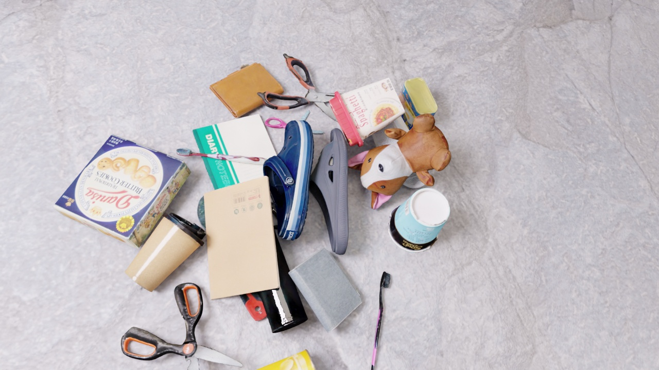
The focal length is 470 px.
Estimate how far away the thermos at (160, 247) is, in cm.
86.3
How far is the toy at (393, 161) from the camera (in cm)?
93.7
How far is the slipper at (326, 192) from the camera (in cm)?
94.2
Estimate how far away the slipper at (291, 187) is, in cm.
92.1
